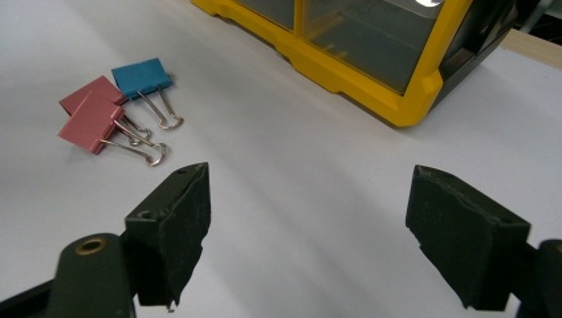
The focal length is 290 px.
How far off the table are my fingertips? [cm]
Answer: 8.3 centimeters
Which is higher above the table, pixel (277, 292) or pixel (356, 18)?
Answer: pixel (356, 18)
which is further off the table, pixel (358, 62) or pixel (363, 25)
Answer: pixel (363, 25)
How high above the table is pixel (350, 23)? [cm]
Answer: 5.9 centimeters
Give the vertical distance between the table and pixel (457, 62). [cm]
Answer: 4.7 centimeters
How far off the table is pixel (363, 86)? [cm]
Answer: 2.1 centimeters
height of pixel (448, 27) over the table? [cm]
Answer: 8.7 centimeters
